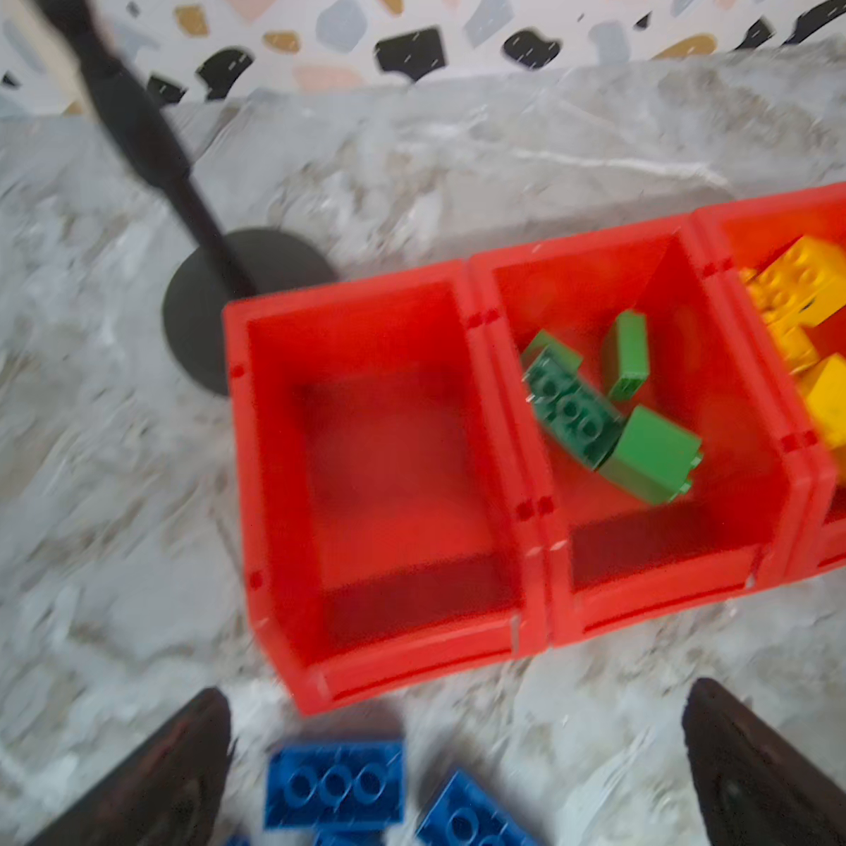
- If the robot kept only the right half of the image, would the green lego at pixel x=654, y=456 still be visible?
- Yes.
- Panning a tight window horizontally from the blue lego at pixel x=334, y=785 toward the green lego at pixel x=654, y=456: is that a pan to the left or right?
- Right.
- In the picture, if the blue lego at pixel x=334, y=785 slid a little to the left, would the sideways gap between the blue lego at pixel x=334, y=785 and the small green brick at pixel x=626, y=368 widen?
- Yes.
- In a selfie-style mirrored version of this photo, is the small green brick at pixel x=626, y=368 on the right side?
- No.
